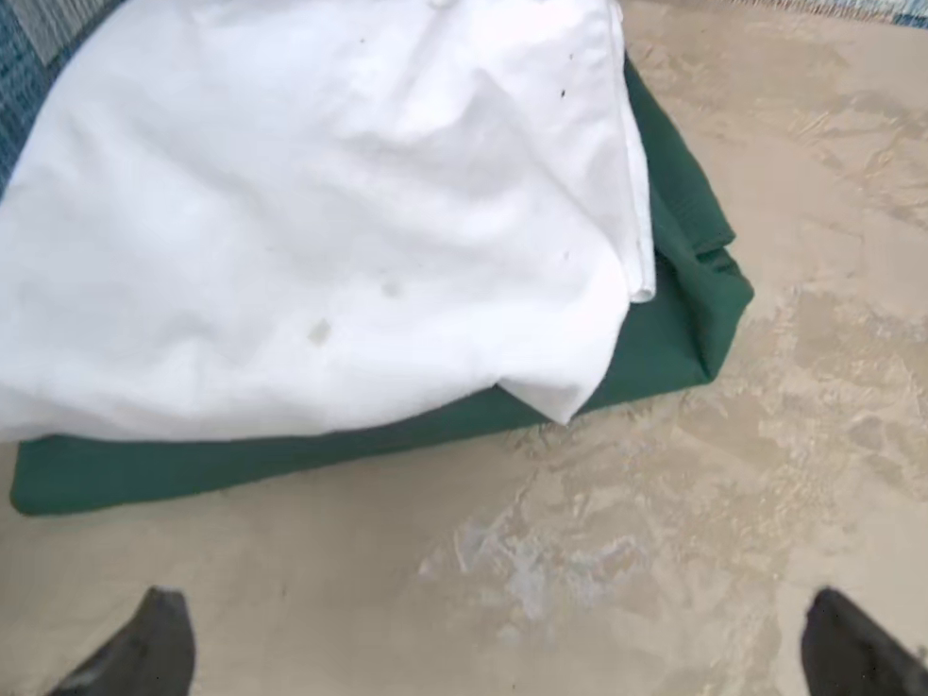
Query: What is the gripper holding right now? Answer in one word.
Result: Nothing
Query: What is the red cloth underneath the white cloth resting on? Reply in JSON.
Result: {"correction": "the cloth underneath the white one is dark green, not red", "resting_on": "a beige, mottled surface"}
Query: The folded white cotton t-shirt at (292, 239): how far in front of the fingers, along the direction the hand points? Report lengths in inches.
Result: around 5.3 inches
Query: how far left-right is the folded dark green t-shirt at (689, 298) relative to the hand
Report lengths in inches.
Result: 3.1 inches to the right
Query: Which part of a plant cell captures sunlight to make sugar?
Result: The chloroplast
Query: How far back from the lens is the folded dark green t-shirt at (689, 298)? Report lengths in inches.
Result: around 9.8 inches
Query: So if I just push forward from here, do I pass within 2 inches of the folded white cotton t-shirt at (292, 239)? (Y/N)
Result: N
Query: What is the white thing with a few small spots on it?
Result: A folded piece of cloth
